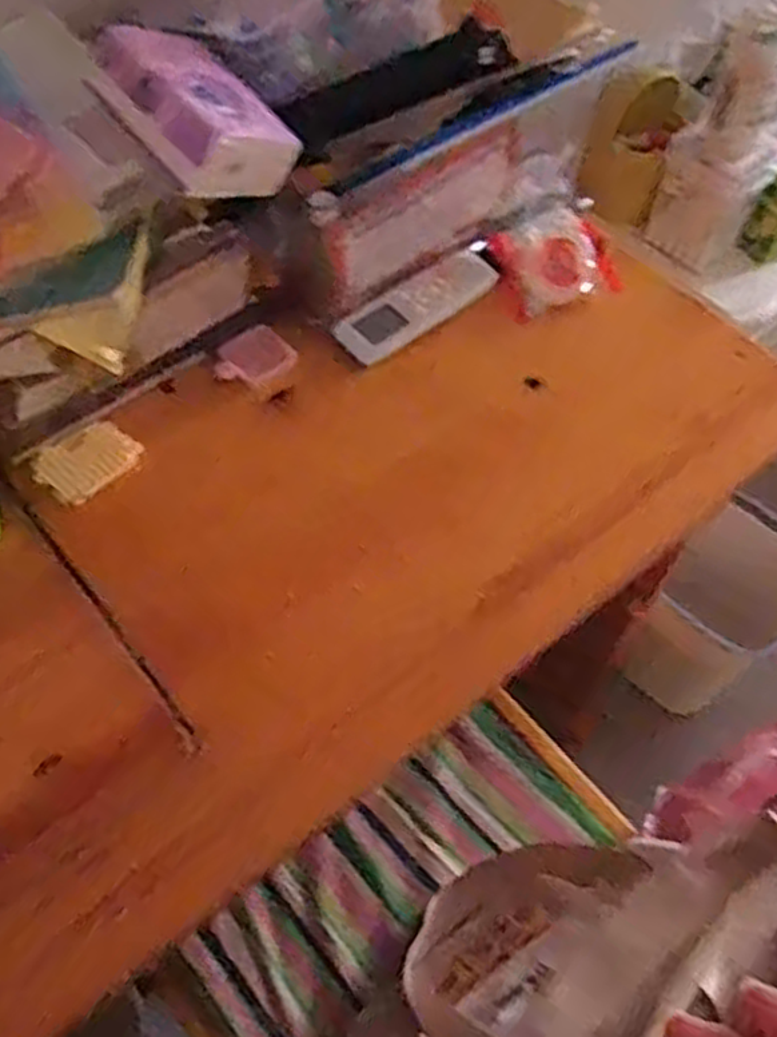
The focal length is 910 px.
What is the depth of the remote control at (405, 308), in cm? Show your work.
Edges: (346, 352), (490, 263)
Real size across the line of sight ≈ 15.5 cm
Size in the image = √((490 - 346)² + (352 - 263)²) = 169 px
Depth = focal length · real size / size in the image = 910 · 15.5 / 169 = 83.5 cm
